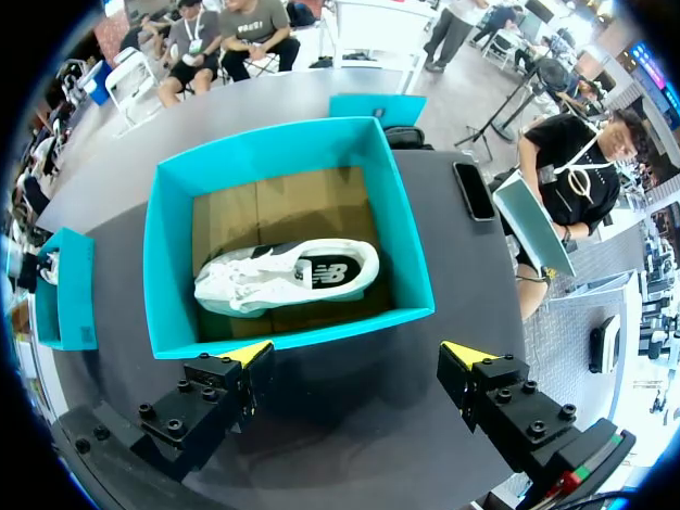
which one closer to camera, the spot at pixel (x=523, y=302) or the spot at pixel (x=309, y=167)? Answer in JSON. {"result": "spot at pixel (x=309, y=167)"}
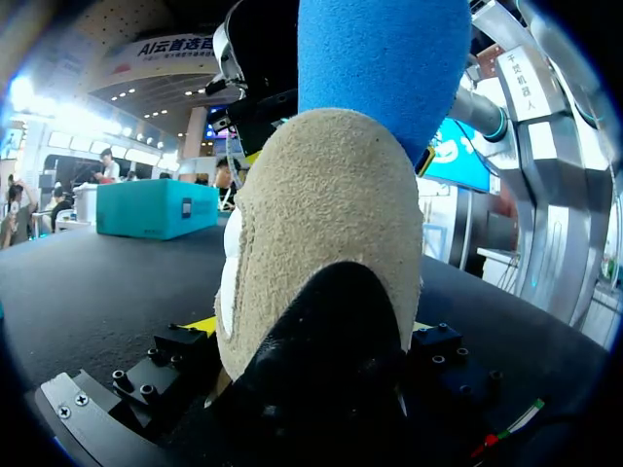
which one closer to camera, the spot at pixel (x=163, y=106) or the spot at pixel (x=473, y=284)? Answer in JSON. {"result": "spot at pixel (x=473, y=284)"}
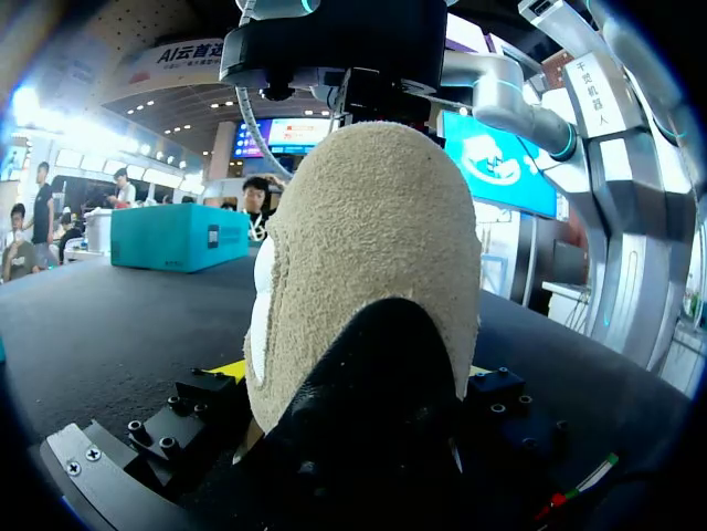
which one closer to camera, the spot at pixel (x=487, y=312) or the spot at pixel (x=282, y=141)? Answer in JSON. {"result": "spot at pixel (x=487, y=312)"}
